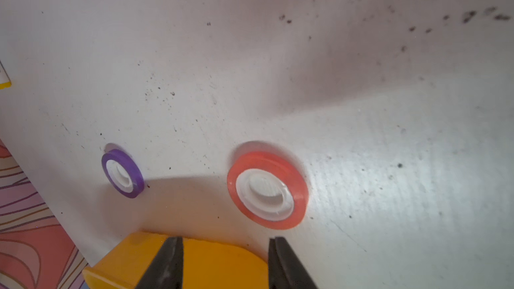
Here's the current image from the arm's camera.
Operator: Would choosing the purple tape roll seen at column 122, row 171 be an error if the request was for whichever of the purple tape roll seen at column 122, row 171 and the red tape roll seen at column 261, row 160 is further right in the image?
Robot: Yes
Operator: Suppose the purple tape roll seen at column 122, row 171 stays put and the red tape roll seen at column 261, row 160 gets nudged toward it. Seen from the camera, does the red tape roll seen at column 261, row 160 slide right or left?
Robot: Left
